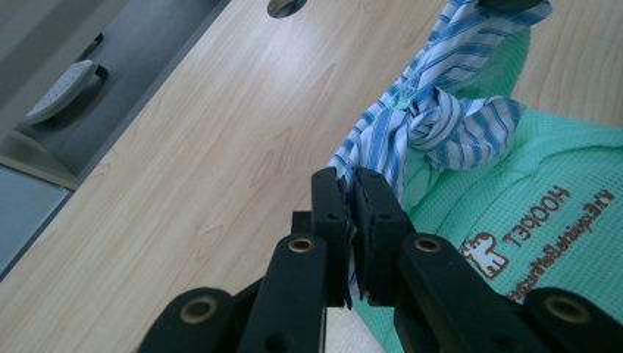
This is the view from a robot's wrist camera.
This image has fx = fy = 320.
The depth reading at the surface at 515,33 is 12 centimeters.
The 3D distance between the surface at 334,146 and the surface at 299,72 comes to 9 centimeters.
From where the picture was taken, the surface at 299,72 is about 29 centimeters away.
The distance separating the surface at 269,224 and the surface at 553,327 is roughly 20 centimeters.
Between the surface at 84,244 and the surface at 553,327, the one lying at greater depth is the surface at 84,244.
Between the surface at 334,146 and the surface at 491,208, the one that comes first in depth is the surface at 491,208.
